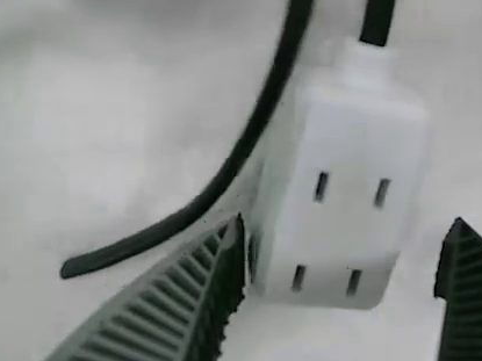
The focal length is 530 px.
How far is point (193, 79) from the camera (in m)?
0.107
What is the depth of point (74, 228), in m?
0.123
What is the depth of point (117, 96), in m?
0.107
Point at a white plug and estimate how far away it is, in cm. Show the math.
Pixel: (347, 138)
Opposite edges: (265, 160), (415, 190)
Size in the image = √((415 − 265)² + (190 − 160)²) = 153 px
True size ≈ 3.3 cm
Distance = focal length × true size / size in the image = 530 × 3.3 / 153 = 11.4 cm
